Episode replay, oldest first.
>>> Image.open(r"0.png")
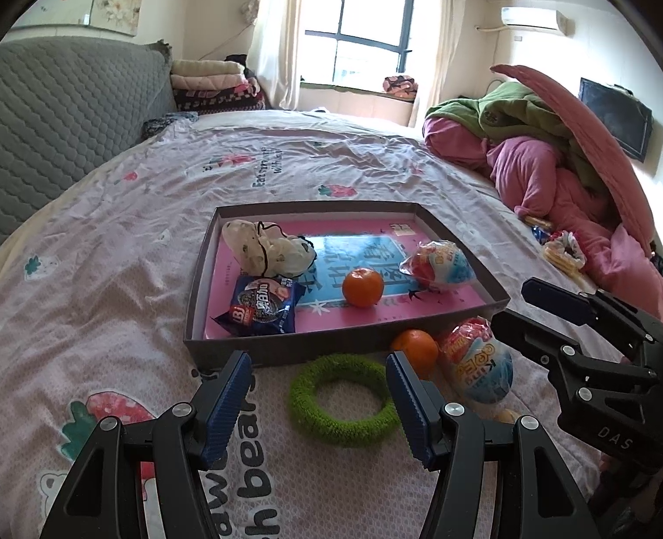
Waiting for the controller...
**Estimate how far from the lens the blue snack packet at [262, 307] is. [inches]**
Around 7.9 inches.

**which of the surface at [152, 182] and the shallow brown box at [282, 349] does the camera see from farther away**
The surface at [152, 182].

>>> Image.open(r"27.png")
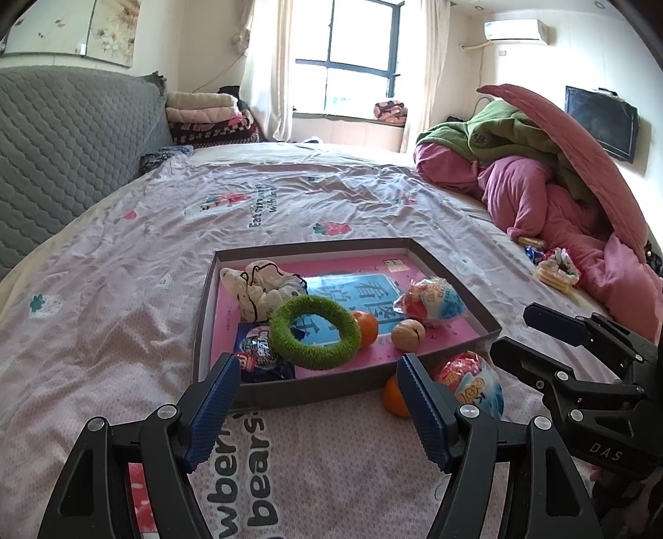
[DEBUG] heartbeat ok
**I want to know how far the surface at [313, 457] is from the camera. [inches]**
Around 6.3 inches.

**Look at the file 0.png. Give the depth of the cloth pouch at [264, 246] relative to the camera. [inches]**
Around 8.9 inches.

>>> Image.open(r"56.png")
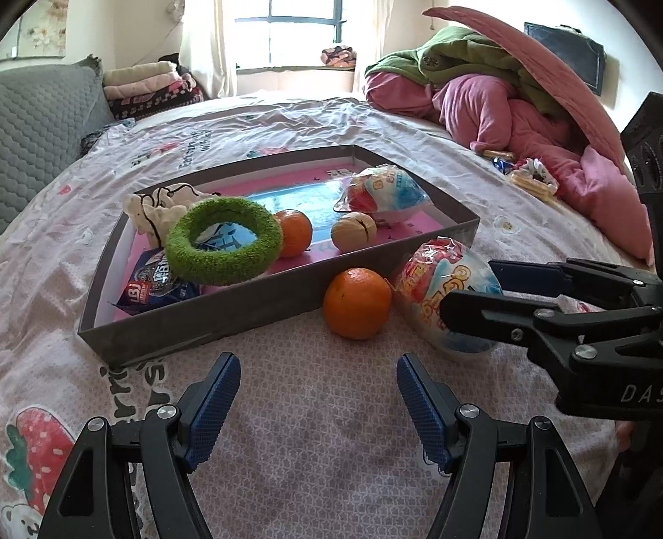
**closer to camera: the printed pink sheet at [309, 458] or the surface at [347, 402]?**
The printed pink sheet at [309, 458].

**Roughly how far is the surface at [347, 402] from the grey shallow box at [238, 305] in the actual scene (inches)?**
Around 3.0 inches.

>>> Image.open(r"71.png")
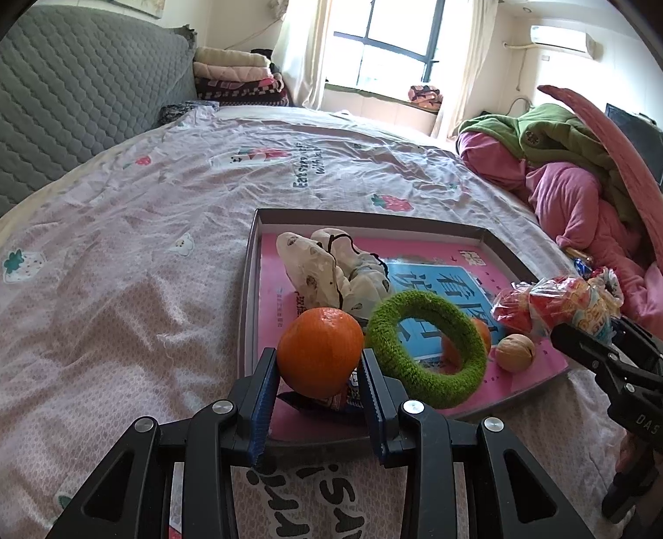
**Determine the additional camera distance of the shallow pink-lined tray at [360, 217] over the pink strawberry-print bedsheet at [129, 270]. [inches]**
Around 4.3 inches.

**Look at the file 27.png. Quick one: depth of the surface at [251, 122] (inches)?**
Around 72.3 inches.

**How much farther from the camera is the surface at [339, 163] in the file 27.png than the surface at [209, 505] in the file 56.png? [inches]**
40.2 inches.

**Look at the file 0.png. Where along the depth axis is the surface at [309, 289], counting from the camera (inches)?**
Around 10.3 inches.

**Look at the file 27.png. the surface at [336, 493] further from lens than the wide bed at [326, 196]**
No.

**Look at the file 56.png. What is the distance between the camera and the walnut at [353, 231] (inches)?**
Around 7.1 inches.

